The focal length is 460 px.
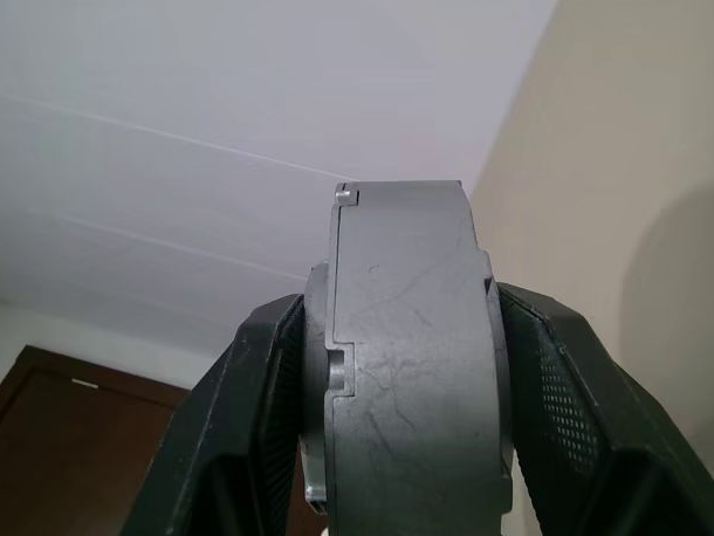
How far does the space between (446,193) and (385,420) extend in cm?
5.1

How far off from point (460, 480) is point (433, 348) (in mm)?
21

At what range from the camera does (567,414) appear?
0.216 feet

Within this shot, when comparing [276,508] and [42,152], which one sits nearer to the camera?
[276,508]

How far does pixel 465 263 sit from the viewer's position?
0.087 meters

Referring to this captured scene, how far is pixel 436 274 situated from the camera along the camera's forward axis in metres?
0.085

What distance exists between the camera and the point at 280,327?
0.077 metres

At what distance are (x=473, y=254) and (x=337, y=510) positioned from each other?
50 millimetres

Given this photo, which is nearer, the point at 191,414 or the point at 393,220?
the point at 191,414

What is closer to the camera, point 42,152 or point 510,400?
point 510,400

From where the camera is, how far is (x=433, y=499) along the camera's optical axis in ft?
0.242

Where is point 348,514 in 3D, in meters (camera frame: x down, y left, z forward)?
(0.038, 0.001, 0.071)

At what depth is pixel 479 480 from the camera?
7.4cm

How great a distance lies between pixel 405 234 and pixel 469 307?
2.0 cm

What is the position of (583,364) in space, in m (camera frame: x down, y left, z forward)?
(0.014, -0.032, 0.066)

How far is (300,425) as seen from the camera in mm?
82

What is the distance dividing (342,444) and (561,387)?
3.4cm

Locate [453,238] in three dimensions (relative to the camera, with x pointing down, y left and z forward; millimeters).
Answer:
(-6, -19, 91)

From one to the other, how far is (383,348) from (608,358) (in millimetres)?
34

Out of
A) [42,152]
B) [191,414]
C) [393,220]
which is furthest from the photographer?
[42,152]

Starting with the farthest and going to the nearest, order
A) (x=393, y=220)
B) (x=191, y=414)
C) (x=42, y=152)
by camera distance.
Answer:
(x=42, y=152)
(x=393, y=220)
(x=191, y=414)

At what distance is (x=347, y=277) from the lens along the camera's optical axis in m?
0.084

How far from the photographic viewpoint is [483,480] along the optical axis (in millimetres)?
73
